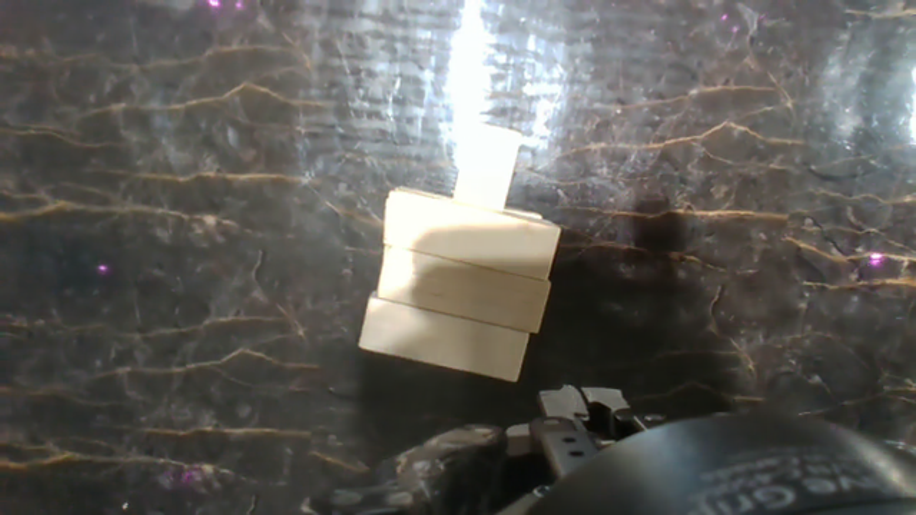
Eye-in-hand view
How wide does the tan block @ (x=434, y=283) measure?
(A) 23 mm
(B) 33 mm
A

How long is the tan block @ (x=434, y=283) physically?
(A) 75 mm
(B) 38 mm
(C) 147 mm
A

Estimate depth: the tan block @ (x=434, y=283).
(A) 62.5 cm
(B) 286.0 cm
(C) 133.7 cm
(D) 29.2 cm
D

